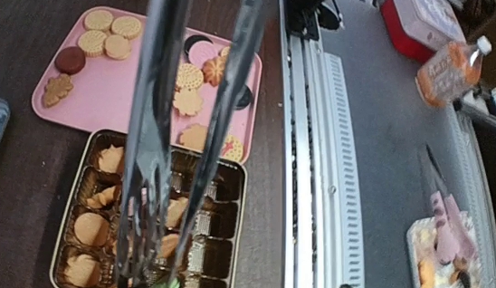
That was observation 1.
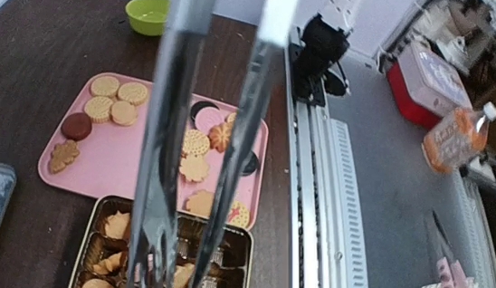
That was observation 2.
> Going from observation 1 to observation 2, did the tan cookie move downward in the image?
yes
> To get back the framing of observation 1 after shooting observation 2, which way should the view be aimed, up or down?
down
